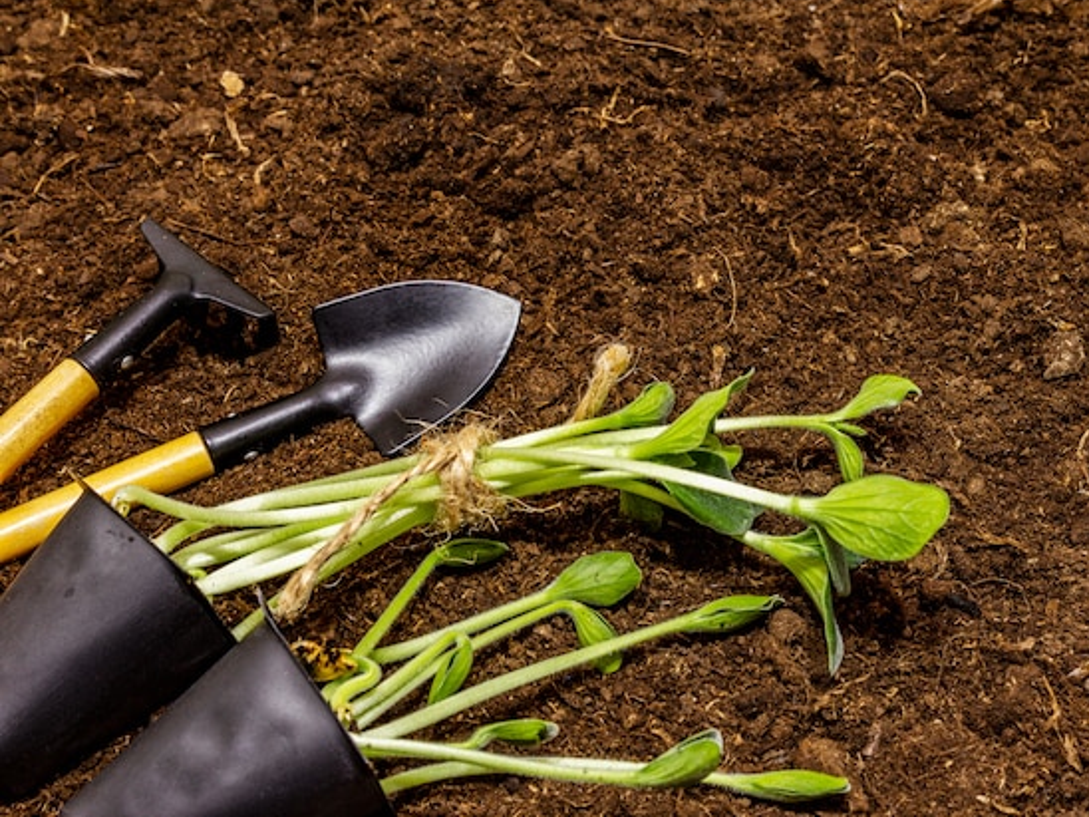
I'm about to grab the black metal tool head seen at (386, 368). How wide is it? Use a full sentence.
The real-world width of the black metal tool head seen at (386, 368) is close to 4.1 centimetres.
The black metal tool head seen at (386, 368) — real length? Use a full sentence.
Physically, the black metal tool head seen at (386, 368) is about 9.1 centimetres in length.
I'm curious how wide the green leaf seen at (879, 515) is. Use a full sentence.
From the image, the width of the green leaf seen at (879, 515) is estimated at 1.9 centimetres.
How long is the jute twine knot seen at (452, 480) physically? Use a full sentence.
The maximum extent of the jute twine knot seen at (452, 480) is roughly 10.4 centimetres.
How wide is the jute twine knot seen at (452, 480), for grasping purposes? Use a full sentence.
For the jute twine knot seen at (452, 480), the width is 2.4 centimetres.
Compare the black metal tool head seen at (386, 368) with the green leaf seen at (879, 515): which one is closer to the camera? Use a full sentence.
Of the black metal tool head seen at (386, 368) and the green leaf seen at (879, 515), the one in front from the camera's view is the green leaf.
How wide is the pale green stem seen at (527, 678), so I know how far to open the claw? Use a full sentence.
The width of the pale green stem seen at (527, 678) is 0.3 centimetres.
